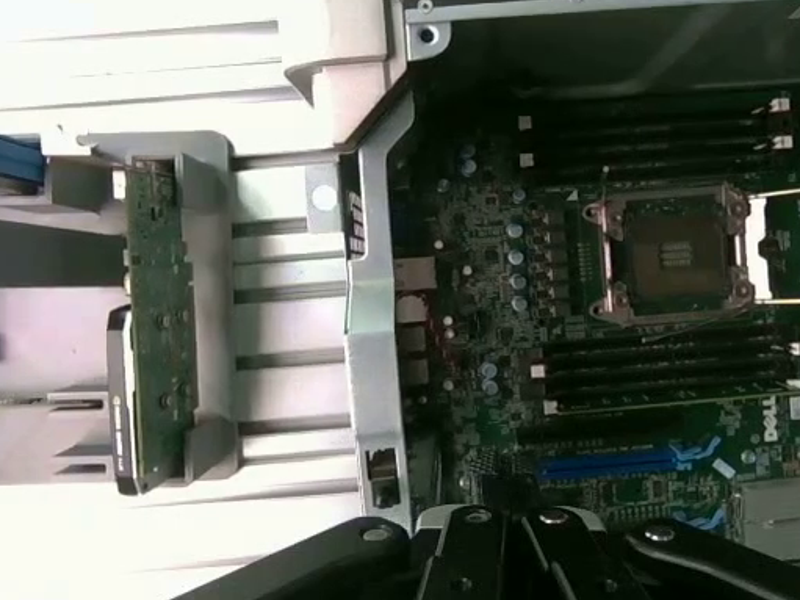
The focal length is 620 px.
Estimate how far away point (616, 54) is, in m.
0.270
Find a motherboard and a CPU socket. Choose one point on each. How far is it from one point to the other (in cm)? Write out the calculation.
Motherboard: at (659, 309), depth: about 35.2 cm
CPU socket: at (673, 243), depth: about 35.2 cm
Gap in the image plane: about 3.8 cm
Depth gap = 35.2 - 35.2 = 0.0 cm
Total distance = sqrt(gap in the image plane^2 + depth gap^2) = sqrt(3.8^2 + 0.0^2) = 3.8 cm
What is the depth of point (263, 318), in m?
0.370
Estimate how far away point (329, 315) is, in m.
0.370
